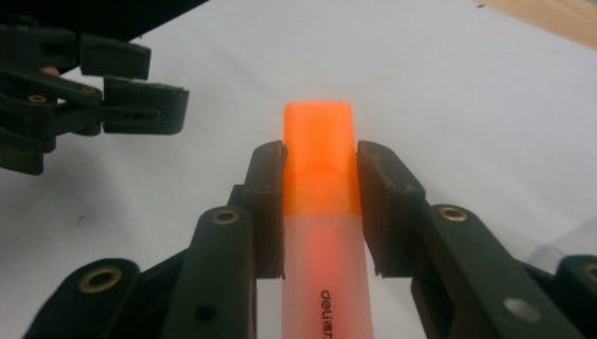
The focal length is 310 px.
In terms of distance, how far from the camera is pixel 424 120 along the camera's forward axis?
0.220m

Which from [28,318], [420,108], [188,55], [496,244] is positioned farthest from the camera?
[188,55]

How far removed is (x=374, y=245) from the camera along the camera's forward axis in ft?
0.265

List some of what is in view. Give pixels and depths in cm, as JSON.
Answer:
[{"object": "solid orange cap", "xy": [319, 159], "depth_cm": 8.8}]

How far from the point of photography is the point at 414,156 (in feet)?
0.671

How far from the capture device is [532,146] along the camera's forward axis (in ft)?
0.661

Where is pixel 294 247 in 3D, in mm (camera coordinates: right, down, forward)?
(-1, 19, 78)

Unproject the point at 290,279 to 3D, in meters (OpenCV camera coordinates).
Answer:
(-0.002, 0.027, 0.076)

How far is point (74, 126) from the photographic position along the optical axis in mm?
129

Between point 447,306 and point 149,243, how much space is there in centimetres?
17.3

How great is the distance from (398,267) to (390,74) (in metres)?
0.200

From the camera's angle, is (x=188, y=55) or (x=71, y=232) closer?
(x=71, y=232)

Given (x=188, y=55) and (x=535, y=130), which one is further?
(x=188, y=55)

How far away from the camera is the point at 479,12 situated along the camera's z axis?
11.00 inches

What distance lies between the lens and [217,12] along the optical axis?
1.027 ft

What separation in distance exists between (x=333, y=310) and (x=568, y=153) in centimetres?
21.0

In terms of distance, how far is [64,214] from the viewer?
202 millimetres

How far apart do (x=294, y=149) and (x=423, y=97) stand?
0.176 m
